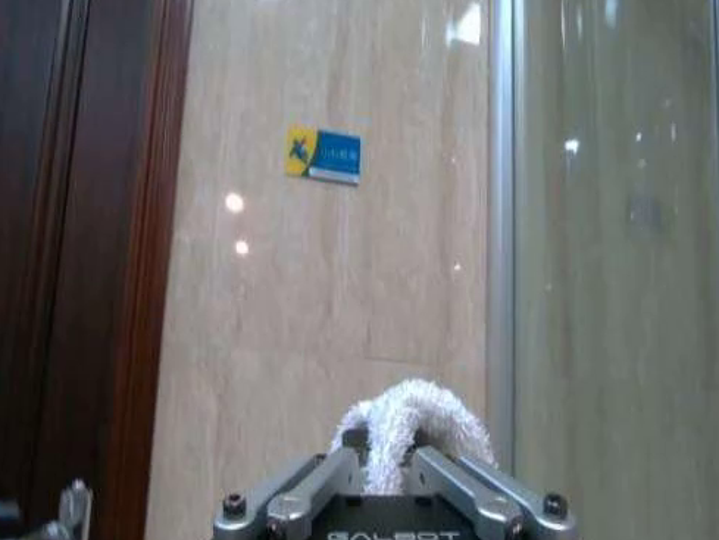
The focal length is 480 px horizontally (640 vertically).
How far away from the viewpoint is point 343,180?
2.452 ft

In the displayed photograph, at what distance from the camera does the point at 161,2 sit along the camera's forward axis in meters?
0.711

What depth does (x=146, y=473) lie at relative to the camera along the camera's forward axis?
0.611 meters

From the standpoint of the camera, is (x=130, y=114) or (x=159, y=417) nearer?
(x=159, y=417)

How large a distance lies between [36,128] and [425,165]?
620mm

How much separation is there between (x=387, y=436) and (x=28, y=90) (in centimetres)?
82.2

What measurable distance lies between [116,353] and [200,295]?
0.123 m

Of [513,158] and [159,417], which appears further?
[513,158]

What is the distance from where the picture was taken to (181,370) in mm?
657

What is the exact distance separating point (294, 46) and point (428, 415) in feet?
2.148

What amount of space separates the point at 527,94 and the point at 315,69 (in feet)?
1.153

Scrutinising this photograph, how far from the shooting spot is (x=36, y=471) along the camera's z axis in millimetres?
677

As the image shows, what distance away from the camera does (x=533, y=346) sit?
74.3 centimetres

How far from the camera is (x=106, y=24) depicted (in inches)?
31.33

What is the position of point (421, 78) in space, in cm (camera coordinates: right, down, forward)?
(10.3, -23.7, 80.1)

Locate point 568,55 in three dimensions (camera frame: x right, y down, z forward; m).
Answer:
(0.350, -0.269, 0.810)

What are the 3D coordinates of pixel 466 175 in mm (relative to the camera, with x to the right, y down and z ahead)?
(177, -116, 793)

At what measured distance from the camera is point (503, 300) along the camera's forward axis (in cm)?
74.5

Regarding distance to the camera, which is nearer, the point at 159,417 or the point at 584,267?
the point at 159,417

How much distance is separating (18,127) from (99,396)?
1.127ft

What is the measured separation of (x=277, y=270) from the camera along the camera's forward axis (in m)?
0.705
